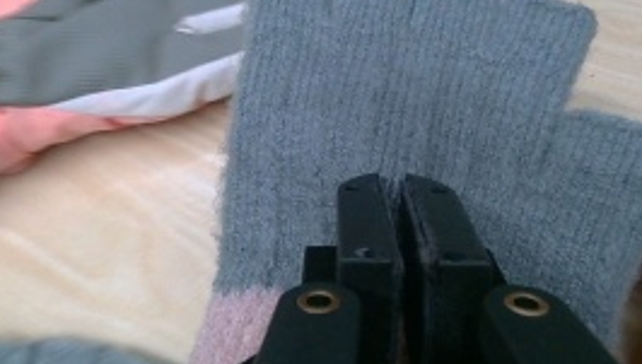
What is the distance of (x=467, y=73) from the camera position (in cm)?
12.4

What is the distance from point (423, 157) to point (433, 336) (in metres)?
0.059

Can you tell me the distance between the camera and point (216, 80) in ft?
0.667

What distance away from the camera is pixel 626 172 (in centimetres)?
11.1

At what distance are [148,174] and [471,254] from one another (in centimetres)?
16.4

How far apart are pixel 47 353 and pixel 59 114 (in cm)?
8.5

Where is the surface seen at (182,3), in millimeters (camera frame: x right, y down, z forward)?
(-56, -73, 216)

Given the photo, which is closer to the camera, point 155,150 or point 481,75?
point 481,75

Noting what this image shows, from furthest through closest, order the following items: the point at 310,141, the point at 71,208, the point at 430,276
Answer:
1. the point at 71,208
2. the point at 310,141
3. the point at 430,276

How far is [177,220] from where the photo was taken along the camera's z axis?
0.199m

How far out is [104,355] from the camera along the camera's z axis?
0.562 ft

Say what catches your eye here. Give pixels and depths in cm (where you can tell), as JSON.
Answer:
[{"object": "pale pink cuff", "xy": [235, 331]}, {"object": "grey palm", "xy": [71, 44], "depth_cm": 20.1}]

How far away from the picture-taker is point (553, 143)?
0.117m

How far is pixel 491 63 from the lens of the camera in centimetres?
12.4

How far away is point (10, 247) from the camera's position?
20.4cm

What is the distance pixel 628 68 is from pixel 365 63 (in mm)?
134

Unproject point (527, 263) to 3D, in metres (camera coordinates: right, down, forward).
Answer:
(0.045, 0.018, 0.112)
